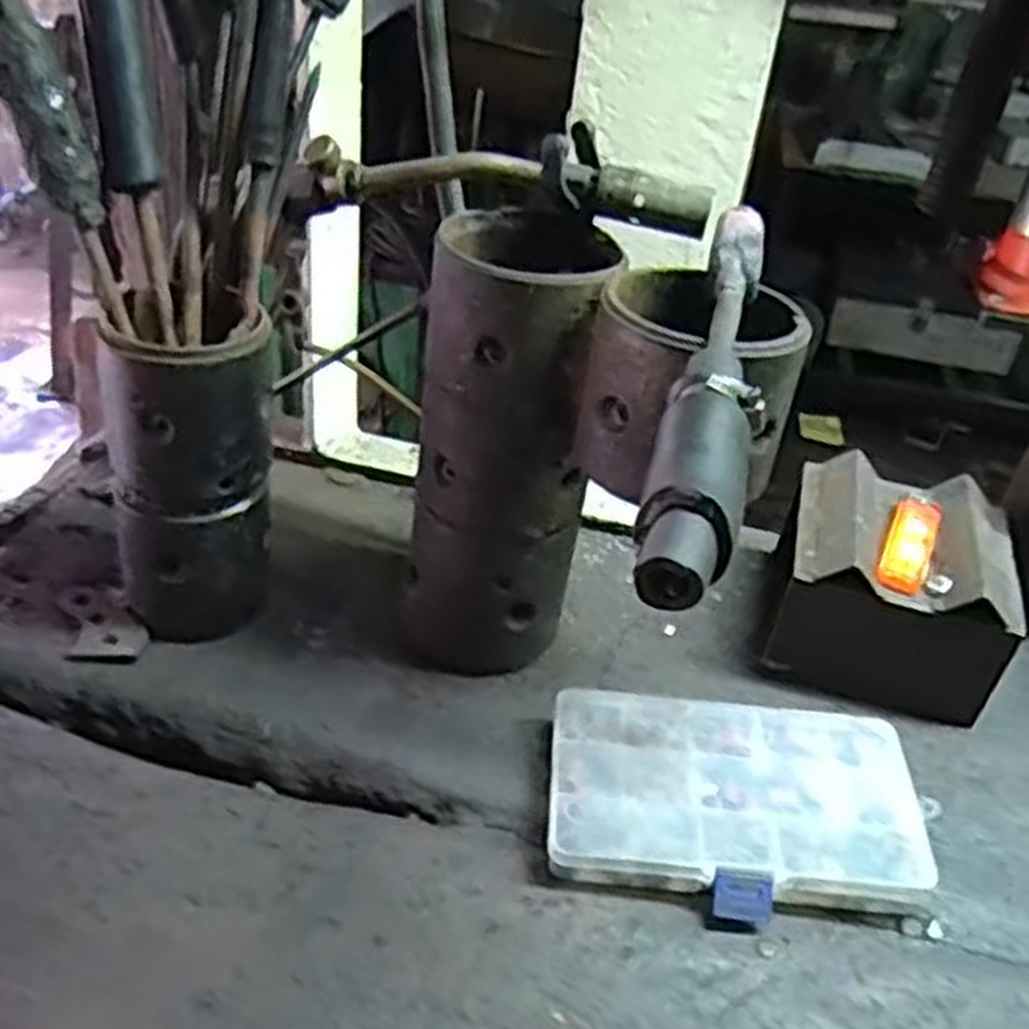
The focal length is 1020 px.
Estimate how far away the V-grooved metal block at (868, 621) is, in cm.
59.8
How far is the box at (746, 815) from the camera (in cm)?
49.6
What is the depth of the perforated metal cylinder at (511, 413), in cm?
53.8
